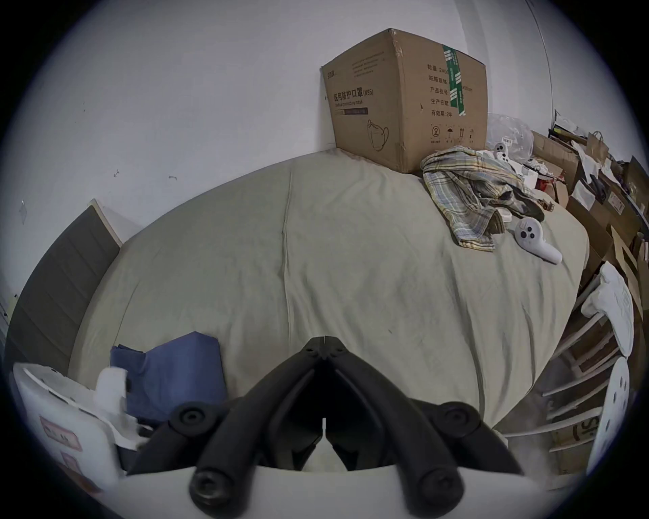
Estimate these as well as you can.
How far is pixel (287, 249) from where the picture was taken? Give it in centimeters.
35.7
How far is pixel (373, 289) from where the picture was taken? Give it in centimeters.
26.1
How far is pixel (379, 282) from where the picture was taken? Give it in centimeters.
26.6
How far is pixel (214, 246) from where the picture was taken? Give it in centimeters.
42.0
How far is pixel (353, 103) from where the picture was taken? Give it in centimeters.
63.2
